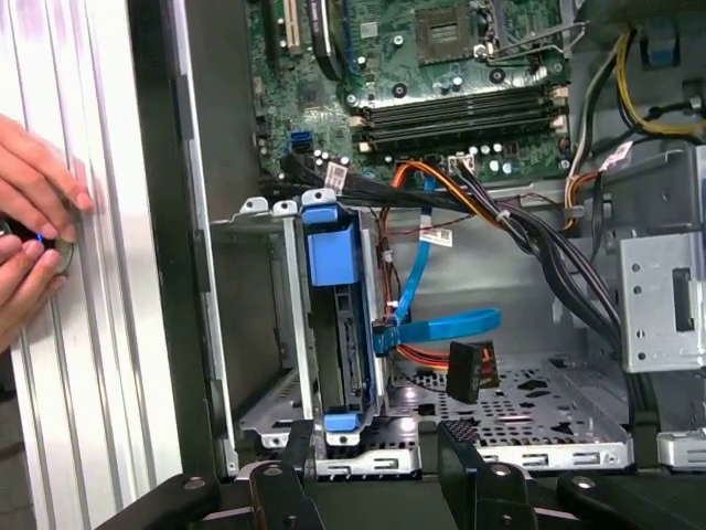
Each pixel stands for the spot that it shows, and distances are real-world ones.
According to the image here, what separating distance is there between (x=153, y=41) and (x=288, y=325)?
24.1 centimetres

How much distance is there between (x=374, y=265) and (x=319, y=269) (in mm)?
32

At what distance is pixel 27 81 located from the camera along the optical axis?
41.9 cm

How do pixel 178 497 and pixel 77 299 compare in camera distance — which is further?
pixel 77 299

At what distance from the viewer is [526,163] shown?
1.105 ft

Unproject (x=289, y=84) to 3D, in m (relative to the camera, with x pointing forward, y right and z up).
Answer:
(0.361, -0.050, 0.153)

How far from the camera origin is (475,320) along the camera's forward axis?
192mm

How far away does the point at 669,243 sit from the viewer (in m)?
0.192

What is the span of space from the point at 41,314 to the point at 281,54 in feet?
1.124

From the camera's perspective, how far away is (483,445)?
0.217 meters

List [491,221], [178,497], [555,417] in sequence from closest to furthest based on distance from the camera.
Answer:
[178,497]
[555,417]
[491,221]

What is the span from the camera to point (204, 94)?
0.794 feet

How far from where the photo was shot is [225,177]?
26.3cm

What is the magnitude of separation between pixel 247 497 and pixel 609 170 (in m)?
0.271

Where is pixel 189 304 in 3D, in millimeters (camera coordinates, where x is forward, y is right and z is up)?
(216, -79, -17)

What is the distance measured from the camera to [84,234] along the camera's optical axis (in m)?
0.419

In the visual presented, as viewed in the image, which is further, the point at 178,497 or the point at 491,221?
the point at 491,221

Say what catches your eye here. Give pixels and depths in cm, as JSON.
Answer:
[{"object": "disk", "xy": [334, 309], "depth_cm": 22.6}, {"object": "drive cage", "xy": [256, 411], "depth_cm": 25.8}]
